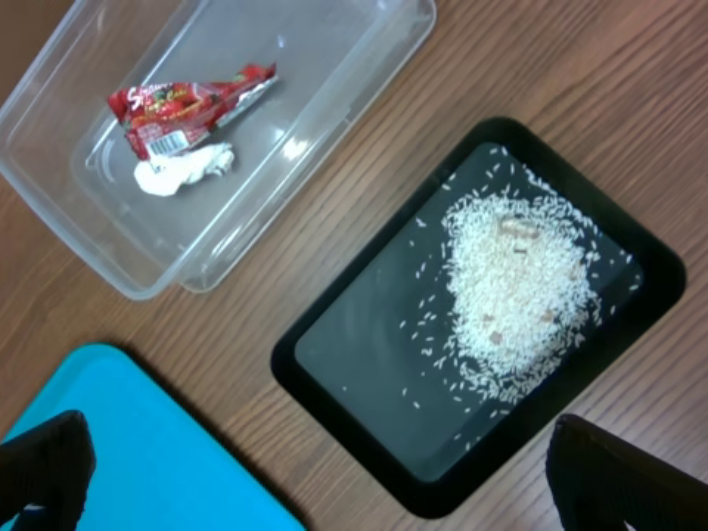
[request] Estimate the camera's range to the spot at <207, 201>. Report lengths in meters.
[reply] 0.425 meters.
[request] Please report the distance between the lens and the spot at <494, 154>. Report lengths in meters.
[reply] 0.396 meters from the camera.
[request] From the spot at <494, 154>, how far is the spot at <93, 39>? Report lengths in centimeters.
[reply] Straight line: 32.7 centimeters.
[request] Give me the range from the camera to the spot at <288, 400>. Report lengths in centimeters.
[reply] Maybe 42.6 centimeters.
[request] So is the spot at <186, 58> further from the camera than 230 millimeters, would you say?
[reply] Yes.
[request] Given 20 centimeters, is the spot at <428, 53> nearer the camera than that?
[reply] No.
